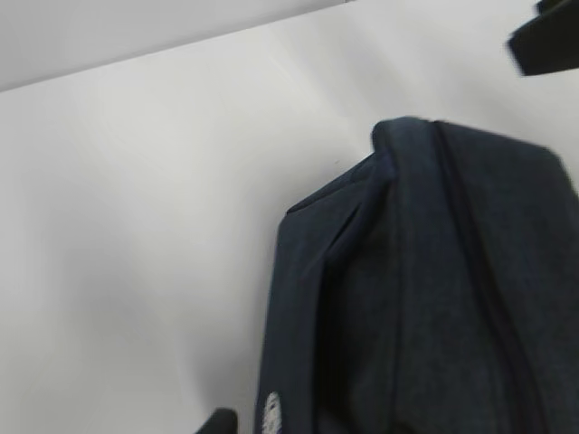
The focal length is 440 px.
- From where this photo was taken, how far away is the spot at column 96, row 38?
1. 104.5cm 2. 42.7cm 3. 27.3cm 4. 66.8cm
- 2. 42.7cm
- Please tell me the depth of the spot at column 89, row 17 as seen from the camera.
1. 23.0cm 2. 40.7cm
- 2. 40.7cm
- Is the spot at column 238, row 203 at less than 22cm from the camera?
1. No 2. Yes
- 1. No
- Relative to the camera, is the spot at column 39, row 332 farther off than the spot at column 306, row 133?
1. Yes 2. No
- 2. No
